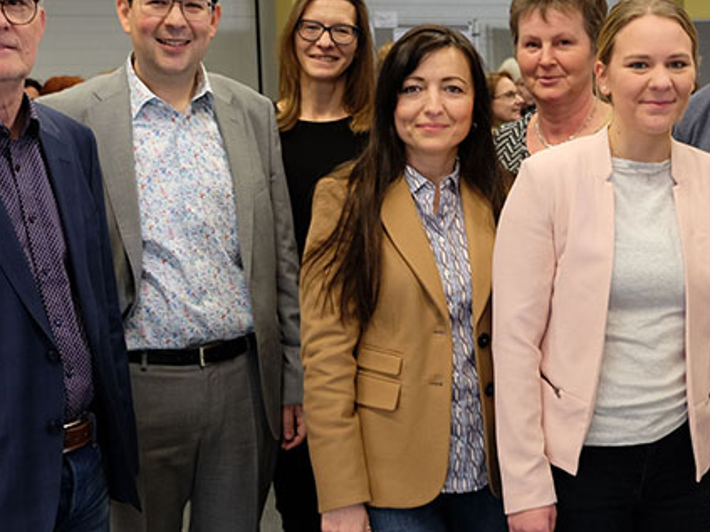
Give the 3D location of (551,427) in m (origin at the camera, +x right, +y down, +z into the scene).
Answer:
(0.36, 0.30, 1.97)

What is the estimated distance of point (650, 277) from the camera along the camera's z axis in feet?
6.34

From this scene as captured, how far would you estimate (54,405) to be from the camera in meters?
1.83

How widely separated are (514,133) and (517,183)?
872 millimetres

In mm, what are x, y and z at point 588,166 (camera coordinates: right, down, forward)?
(438, -186, 1981)

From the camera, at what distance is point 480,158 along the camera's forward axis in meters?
2.20

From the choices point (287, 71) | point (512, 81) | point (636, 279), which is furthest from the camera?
point (512, 81)

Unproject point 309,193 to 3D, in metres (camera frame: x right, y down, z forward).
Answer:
(-0.12, -0.19, 2.81)

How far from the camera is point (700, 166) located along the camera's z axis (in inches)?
79.1

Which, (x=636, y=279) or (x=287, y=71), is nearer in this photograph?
(x=636, y=279)

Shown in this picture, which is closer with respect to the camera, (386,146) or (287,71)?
(386,146)

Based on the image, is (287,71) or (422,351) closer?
(422,351)

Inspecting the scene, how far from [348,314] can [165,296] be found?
0.46m

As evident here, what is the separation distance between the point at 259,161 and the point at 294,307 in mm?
353

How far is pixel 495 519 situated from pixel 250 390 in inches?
25.6

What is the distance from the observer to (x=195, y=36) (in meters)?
2.40

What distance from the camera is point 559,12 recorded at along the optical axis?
2.56 meters

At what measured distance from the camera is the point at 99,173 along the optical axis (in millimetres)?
2152

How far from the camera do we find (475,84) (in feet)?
7.08

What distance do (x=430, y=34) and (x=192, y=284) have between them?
0.75 m

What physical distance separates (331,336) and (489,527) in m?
0.51

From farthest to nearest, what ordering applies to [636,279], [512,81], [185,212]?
1. [512,81]
2. [185,212]
3. [636,279]

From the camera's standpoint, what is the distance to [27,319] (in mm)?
1794
